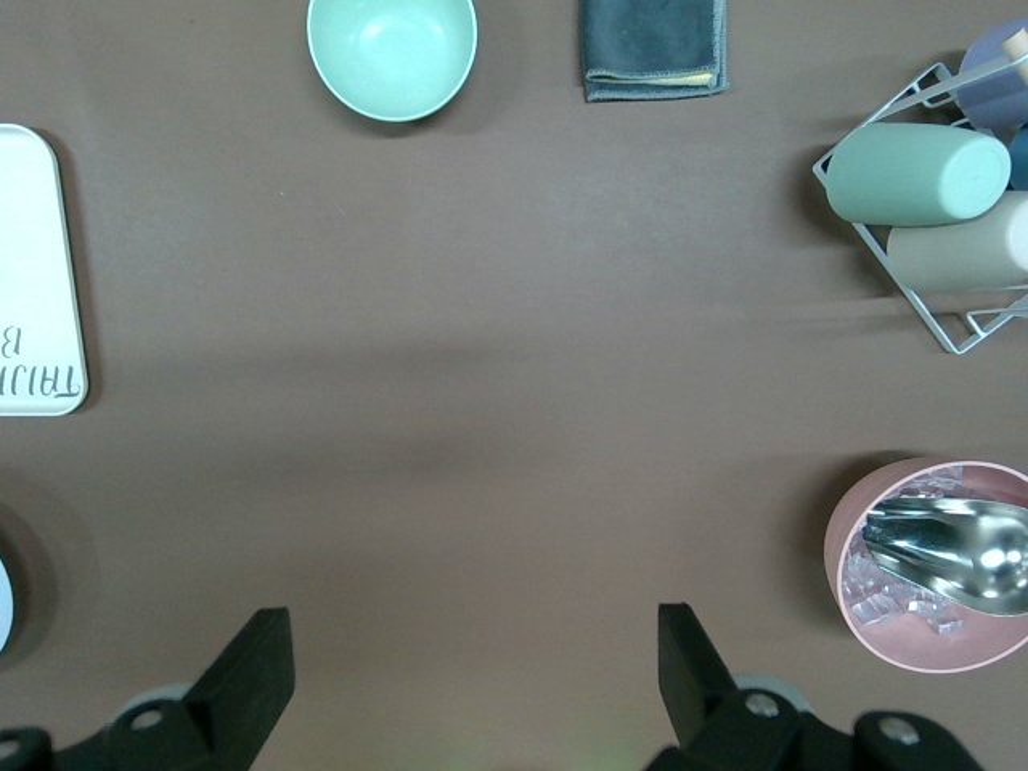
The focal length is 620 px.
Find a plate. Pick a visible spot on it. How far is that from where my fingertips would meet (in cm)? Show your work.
Where the fingertips would meet: at (476, 614), depth ≈ 16.4 cm
Plate: at (40, 333), depth ≈ 59.1 cm
Ahead = object depth − fingertip depth = 59.1 − 16.4 = 42.7 cm
Right of the fingertips ≈ -44.7 cm
Down from the fingertips ≈ -11.2 cm
Straight-line distance = √(ahead² + right² + down²) = √(42.7² + (-44.7)² + (-11.2)²) = 62.8 cm
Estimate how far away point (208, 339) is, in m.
0.59
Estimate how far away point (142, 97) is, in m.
0.55
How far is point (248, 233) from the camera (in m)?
0.57
